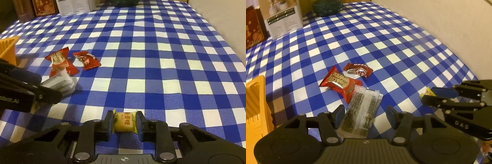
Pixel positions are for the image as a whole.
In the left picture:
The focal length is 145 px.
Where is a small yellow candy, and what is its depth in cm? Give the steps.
Location: (125, 121)
Endpoints: (124, 132), (125, 112)
Size in pixels = sqrt((125 - 124)^2 + (132 - 112)^2) = 20 px
Actual size ≈ 1.9 cm
Depth = focal length * actual size / size in pixels = 145 * 1.9 / 20 = 13.8 cm
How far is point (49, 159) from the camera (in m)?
0.050
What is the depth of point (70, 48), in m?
0.311
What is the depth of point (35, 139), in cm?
6.4
